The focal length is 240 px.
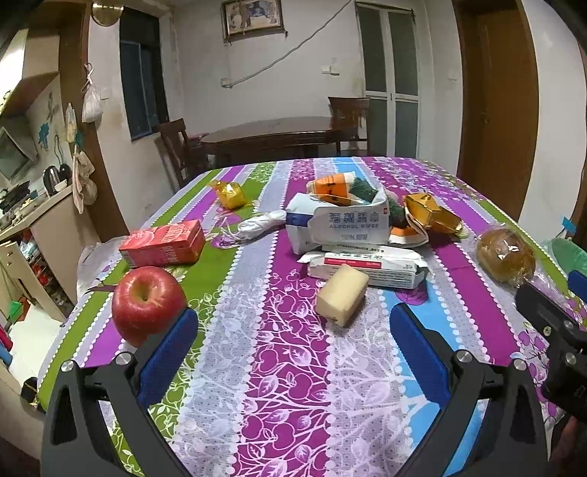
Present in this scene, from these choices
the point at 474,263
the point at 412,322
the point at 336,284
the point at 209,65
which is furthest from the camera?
the point at 209,65

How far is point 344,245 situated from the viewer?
26.1 centimetres

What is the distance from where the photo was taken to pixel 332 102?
6.484 feet

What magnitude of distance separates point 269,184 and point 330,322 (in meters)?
0.376

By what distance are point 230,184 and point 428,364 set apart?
1.378 feet

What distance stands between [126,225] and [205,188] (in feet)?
3.742

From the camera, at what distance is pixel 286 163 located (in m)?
0.662

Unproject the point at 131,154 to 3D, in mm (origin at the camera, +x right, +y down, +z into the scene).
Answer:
(-1155, -606, 1303)

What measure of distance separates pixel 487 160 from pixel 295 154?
181.5cm

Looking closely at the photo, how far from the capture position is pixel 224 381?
15.1cm

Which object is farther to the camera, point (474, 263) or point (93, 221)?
point (93, 221)

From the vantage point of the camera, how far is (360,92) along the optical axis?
1.974 m

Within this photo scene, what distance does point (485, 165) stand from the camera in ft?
5.180

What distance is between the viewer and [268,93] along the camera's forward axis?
2000 mm

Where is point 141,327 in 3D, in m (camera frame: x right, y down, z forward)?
(-0.118, 0.068, 0.145)

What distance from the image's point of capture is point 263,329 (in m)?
0.193

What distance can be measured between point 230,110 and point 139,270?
2.378 meters

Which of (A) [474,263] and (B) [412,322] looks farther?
(A) [474,263]

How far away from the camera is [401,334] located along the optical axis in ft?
0.307

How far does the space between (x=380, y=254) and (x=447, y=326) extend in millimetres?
105

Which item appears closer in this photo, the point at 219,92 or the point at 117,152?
the point at 117,152

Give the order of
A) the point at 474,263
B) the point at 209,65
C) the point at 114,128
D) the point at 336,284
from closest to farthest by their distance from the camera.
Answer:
1. the point at 336,284
2. the point at 474,263
3. the point at 114,128
4. the point at 209,65

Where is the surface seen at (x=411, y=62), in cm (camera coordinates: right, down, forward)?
(127.7, -192.8, 175.7)
